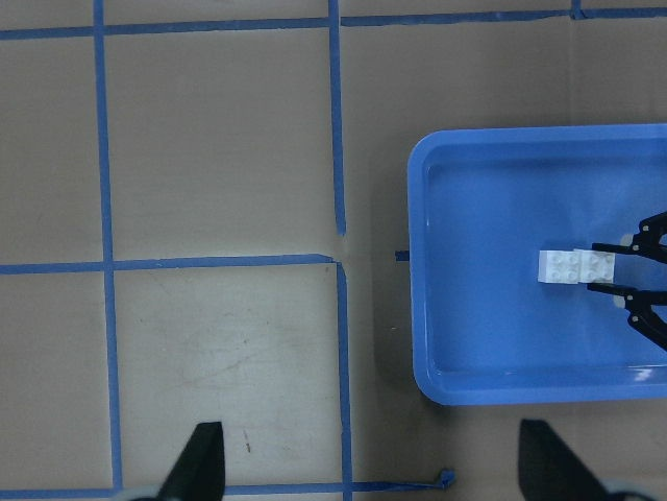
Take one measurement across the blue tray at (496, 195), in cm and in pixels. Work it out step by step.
Actual span ≈ 26.4 cm
Opposite edges: (536, 128), (544, 401)
Apparent span = √((544 - 536)² + (401 - 128)²) = 273 px
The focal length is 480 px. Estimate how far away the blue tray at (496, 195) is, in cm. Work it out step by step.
Distance = focal length × actual span / apparent span = 480 × 26.4 / 273 = 46.4 cm
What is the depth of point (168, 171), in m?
0.499
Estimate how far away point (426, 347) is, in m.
0.471
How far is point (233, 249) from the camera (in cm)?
50.0
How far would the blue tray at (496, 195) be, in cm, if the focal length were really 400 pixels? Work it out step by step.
Distance = focal length × actual span / apparent span = 400 × 26.4 / 273 = 38.7 cm
